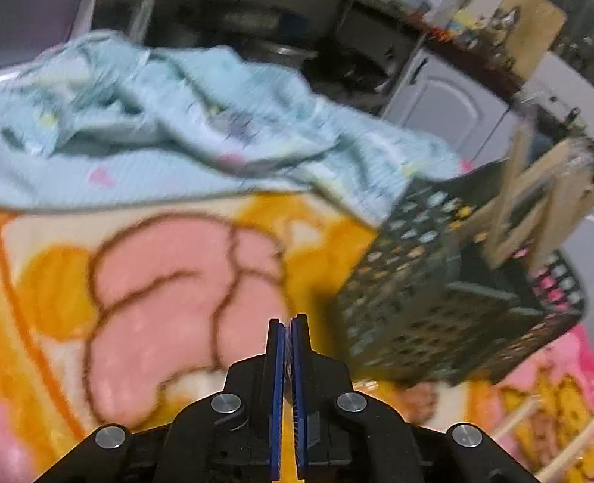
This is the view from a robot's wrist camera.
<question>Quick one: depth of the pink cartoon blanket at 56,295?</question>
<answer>Approximately 183 mm.</answer>
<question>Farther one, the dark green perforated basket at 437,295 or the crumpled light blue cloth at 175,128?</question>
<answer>Farther: the crumpled light blue cloth</answer>
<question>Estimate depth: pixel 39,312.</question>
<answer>Estimated at 171 mm.</answer>
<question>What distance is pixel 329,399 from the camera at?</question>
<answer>Around 80 mm.</answer>
